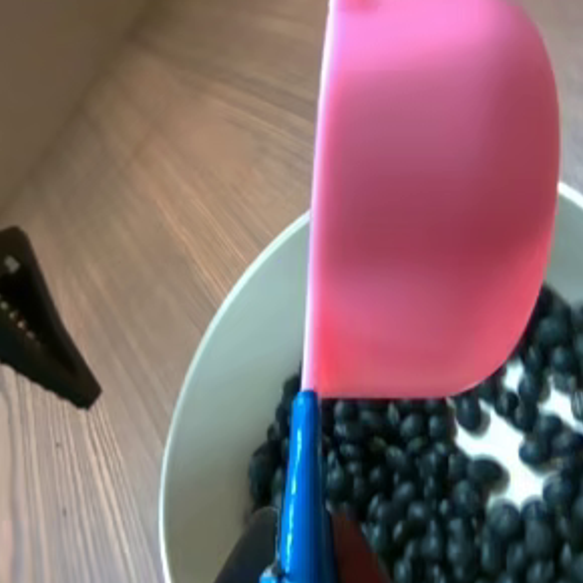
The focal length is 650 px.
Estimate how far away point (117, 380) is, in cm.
48.4
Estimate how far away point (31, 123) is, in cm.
81.7
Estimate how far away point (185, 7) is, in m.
0.723
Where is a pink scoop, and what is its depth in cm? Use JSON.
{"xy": [437, 153], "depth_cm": 9.3}
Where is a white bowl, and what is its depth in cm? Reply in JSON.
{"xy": [248, 350], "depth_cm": 24.9}
